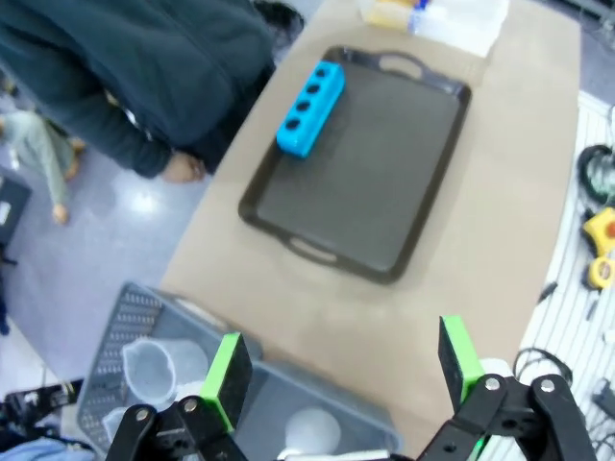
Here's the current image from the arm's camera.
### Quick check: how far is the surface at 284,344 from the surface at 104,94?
Just about 528 millimeters.

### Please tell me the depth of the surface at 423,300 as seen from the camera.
Its depth is about 502 millimeters.

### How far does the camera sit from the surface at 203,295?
Somewhere near 575 millimeters.

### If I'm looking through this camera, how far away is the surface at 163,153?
Depth: 665 millimeters.

